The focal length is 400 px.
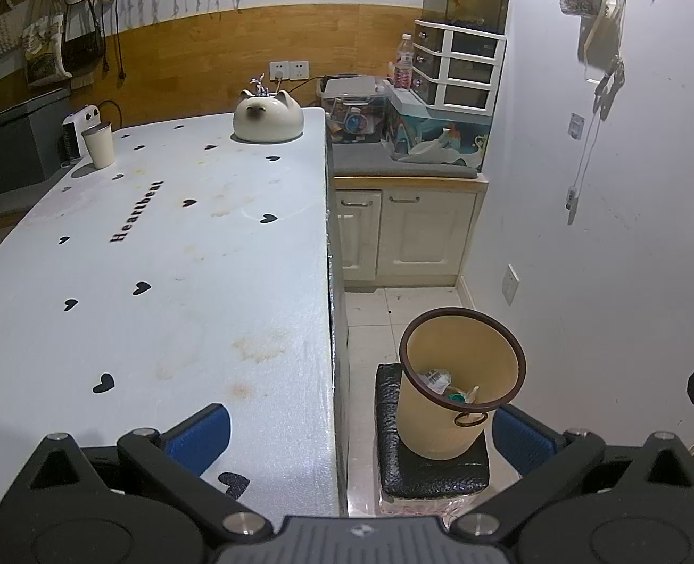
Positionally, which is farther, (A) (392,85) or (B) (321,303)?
(A) (392,85)

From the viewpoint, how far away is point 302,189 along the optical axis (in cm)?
68.5

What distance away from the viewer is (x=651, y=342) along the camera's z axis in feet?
1.799

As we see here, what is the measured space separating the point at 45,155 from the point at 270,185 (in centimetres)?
140.6

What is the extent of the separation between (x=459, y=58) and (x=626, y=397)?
104.0 cm

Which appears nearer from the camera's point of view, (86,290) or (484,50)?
(86,290)

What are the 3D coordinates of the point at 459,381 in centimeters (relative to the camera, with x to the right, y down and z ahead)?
(26.4, 23.1, 88.5)

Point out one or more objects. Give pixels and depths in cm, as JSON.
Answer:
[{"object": "tan paper cup", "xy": [98, 144], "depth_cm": 78.8}, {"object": "white cat-shaped ceramic pot", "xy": [266, 119], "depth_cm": 84.1}, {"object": "black padded block", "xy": [430, 469], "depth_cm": 79.0}]

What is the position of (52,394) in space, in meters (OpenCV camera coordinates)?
(-0.331, 0.116, 0.340)

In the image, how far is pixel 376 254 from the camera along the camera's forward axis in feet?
4.901

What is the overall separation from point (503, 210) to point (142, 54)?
1651 mm

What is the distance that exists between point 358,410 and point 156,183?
859 millimetres

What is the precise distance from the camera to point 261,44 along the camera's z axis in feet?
4.810

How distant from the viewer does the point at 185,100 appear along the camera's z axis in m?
1.578

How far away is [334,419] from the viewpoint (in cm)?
34.3

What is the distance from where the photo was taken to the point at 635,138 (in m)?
0.564

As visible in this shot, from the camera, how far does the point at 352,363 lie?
132.6 cm
